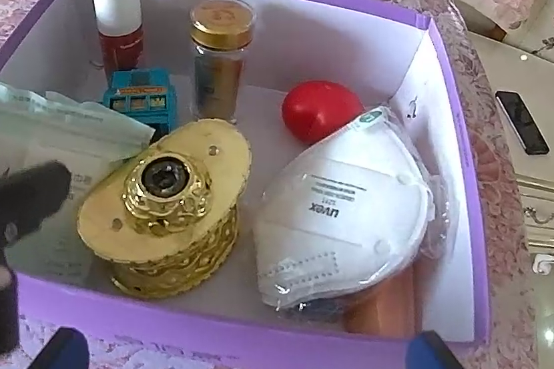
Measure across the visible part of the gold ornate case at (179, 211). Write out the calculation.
Real size ≈ 10.0 cm
Edges: (106, 265), (251, 159)
Apparent size = √((251 - 106)² + (265 - 159)²) = 180 px
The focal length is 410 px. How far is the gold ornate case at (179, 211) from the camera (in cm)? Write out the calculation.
Distance = focal length · real size / apparent size = 410 · 10.0 / 180 = 22.8 cm
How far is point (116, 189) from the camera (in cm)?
22.3
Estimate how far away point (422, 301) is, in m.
0.238
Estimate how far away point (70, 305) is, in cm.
17.1
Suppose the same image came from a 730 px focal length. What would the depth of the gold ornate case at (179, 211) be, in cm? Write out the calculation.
Distance = focal length · real size / apparent size = 730 · 10.0 / 180 = 40.6 cm
